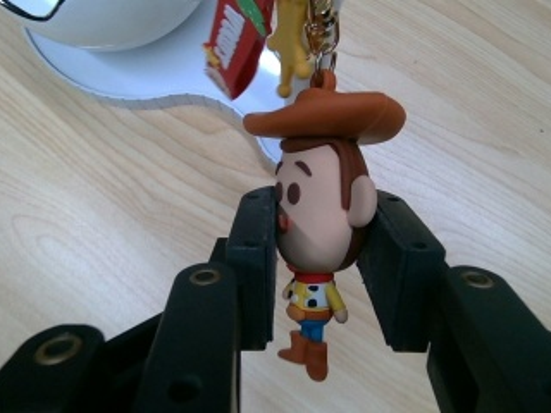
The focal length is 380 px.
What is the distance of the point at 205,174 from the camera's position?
0.797 feet

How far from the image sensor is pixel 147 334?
7.0 cm

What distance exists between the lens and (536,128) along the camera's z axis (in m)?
0.241

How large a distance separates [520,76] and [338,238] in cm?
23.7

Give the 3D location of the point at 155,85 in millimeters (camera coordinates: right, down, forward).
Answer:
(-75, -76, 237)

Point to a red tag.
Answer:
(236, 40)

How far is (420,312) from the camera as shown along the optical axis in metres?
0.078

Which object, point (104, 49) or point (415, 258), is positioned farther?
point (104, 49)

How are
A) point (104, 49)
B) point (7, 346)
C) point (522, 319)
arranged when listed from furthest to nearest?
point (7, 346), point (104, 49), point (522, 319)

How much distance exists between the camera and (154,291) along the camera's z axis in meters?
0.234

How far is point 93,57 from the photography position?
24.1 centimetres

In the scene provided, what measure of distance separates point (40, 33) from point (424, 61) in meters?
0.228

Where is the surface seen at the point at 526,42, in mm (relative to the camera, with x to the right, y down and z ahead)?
(172, -113, 249)

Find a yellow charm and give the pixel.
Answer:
(295, 43)

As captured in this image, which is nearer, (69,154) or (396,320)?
(396,320)

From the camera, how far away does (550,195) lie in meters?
0.235

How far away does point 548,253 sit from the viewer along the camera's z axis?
230 mm

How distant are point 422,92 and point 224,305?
9.08 inches

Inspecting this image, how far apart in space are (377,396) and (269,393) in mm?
65
